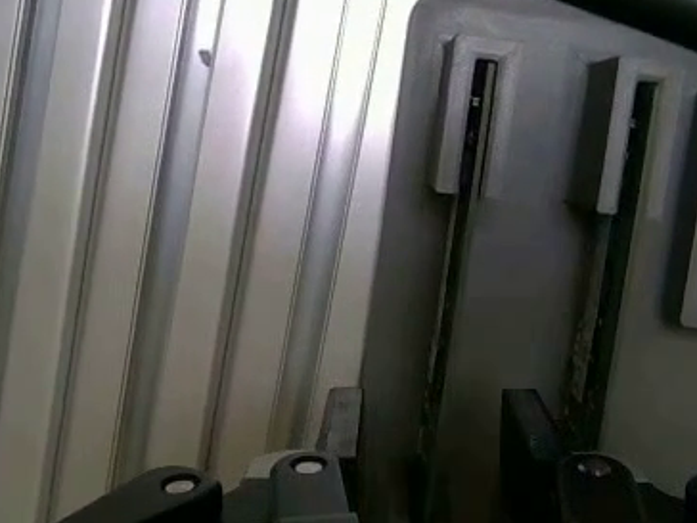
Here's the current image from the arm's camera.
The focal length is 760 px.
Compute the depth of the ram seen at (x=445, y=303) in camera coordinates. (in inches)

7.5 inches.

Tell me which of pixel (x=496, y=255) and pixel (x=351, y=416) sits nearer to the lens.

Pixel (x=351, y=416).

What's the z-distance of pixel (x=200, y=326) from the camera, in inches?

7.9 inches.

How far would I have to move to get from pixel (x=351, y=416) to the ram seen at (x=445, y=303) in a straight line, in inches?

2.3 inches.

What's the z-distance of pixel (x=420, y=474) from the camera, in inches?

7.7 inches.

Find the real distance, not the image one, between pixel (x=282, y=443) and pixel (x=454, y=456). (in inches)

1.8 inches.

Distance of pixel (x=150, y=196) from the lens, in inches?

7.7 inches.

